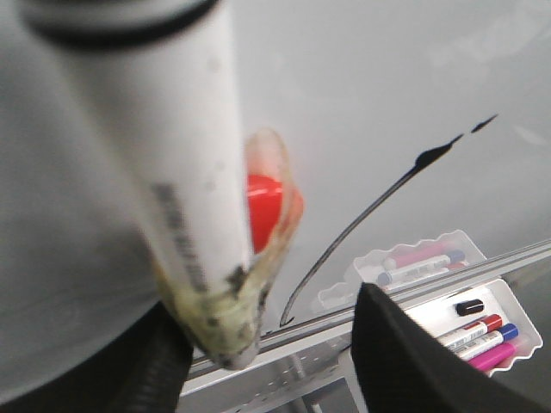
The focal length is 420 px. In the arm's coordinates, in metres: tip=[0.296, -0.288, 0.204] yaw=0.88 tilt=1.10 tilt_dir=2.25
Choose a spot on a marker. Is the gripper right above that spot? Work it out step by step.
Marker: at (452, 340)
Spot straight below the gripper: (274, 309)
Offset right in the picture ≈ 0.314 m
Offset up in the picture ≈ 0.129 m, ignoring height (the point only appears below the landing spot because of the viewpoint)
Picture right, in the arm's axes = (cos(yaw), sin(yaw)) = (cos(0.88), sin(0.88)) = (0.637, 0.771)
Picture up, in the arm's axes = (-sin(yaw), cos(yaw)) = (-0.771, 0.637)
Move = offset right * picture right + offset up * picture up = 0.314 * (0.637, 0.771) + 0.129 * (-0.771, 0.637) = (0.101, 0.324) m
New position = tip + move = (0.296, -0.288) + (0.101, 0.324) = (0.397, 0.036) m
Length of the move = sqrt(0.101^2 + 0.324^2) = 0.339 m
Lined up (within 0.02 m)? 0.339 >= 0.02, so no
